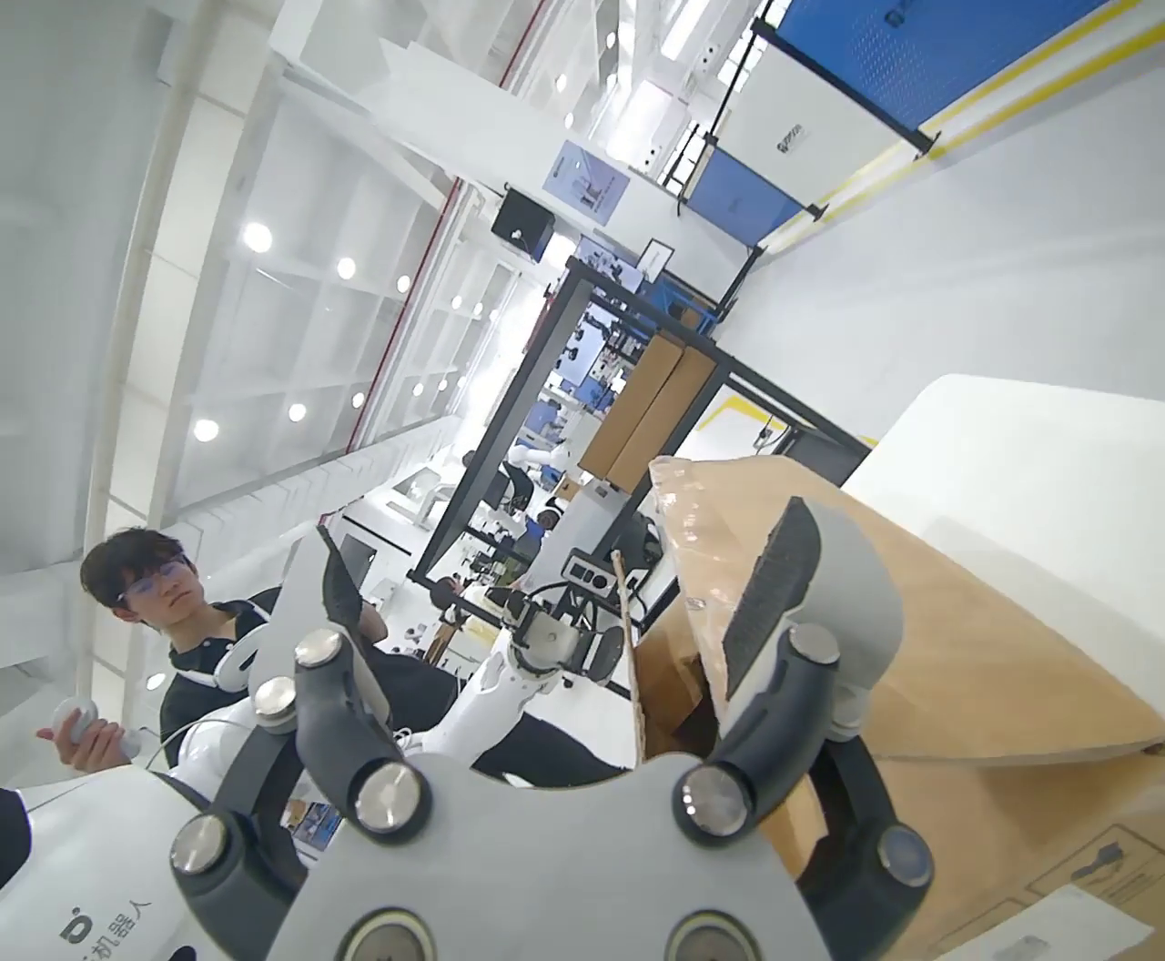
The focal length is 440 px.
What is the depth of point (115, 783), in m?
0.38
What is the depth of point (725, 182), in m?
2.75
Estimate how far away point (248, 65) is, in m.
2.80
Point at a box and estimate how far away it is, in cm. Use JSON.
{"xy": [661, 355], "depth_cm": 81.2}
